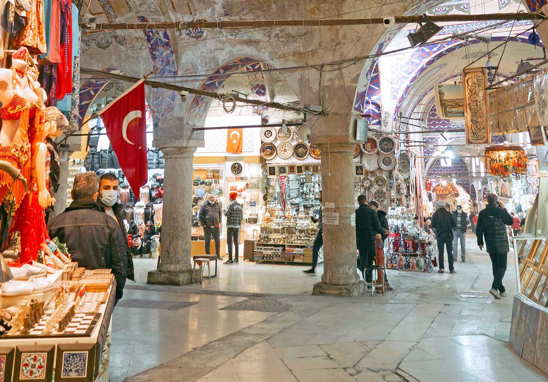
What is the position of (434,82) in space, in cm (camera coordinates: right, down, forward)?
(618, -419, 1745)

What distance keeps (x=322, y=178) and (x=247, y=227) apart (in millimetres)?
6822

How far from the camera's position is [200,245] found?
538 inches

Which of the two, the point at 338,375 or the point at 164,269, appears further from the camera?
the point at 164,269

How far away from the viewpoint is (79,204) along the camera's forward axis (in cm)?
371

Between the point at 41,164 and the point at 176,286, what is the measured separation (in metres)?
6.09

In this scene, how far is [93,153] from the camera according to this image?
15.3m

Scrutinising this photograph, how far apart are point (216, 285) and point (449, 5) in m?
9.80

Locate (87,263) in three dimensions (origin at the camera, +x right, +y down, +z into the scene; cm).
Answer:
(-154, 59, 372)

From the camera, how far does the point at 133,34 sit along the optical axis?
9.17 m

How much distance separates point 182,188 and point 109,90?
6.37 metres

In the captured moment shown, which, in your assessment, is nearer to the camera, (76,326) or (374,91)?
(76,326)

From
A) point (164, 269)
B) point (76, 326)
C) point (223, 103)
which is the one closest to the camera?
point (76, 326)

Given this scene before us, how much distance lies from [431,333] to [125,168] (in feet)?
13.9

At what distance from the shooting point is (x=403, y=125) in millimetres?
17922

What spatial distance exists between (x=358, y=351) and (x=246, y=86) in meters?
11.3

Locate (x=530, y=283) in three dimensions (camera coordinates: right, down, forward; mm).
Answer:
(2592, 932, 4582)

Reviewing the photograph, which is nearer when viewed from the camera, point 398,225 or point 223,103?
point 223,103

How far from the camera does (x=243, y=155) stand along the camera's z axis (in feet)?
47.6

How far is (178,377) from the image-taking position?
3.81m

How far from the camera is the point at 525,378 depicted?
12.0 ft

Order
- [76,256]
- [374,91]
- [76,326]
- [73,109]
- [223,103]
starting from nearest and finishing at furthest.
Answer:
[76,326], [76,256], [73,109], [223,103], [374,91]

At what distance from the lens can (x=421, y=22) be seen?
5461 millimetres
